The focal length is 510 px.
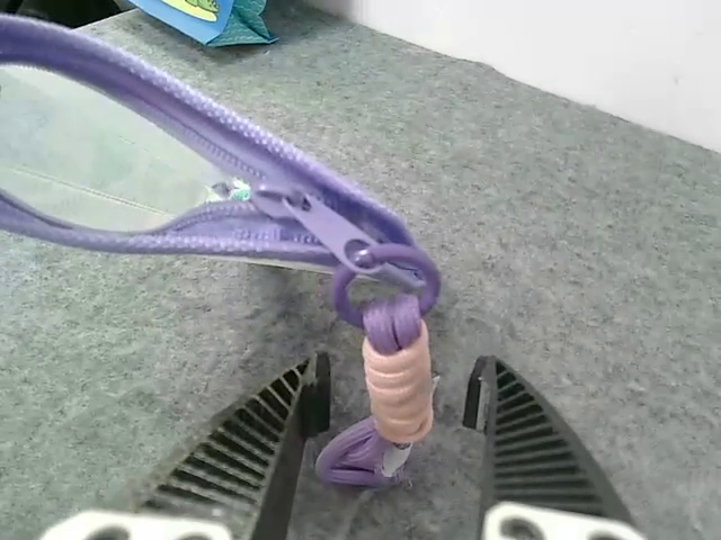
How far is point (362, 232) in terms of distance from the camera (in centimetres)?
11.3

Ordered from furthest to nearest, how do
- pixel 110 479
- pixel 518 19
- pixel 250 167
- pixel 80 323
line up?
1. pixel 518 19
2. pixel 80 323
3. pixel 110 479
4. pixel 250 167

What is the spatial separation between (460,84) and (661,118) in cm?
16.8

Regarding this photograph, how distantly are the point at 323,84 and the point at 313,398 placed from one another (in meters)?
0.398

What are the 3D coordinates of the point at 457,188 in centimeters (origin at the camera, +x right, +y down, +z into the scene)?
(6.1, -5.9, 36.1)

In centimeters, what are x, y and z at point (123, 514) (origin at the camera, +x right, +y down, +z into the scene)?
(-3.4, 3.4, 7.0)

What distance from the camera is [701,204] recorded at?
1.151ft

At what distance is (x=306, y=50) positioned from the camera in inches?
20.05

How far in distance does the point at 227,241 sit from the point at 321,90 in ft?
1.237

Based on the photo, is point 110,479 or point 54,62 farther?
point 110,479

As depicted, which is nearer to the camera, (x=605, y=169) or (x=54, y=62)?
(x=54, y=62)

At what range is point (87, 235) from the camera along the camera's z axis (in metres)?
0.120

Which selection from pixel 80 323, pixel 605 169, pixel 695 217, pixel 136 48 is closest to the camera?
pixel 80 323

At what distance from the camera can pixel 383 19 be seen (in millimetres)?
536

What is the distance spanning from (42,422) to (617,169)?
393 mm

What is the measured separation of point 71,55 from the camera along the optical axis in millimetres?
116

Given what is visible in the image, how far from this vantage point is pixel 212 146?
0.111 meters

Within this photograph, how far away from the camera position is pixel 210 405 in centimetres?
24.3

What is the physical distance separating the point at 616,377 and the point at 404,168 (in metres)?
0.202

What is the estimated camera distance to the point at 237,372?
0.256 m

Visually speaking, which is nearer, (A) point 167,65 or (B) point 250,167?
(B) point 250,167

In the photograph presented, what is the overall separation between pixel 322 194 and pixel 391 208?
0.236 m

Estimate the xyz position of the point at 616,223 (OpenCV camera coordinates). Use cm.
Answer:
(16.2, -3.1, 33.7)
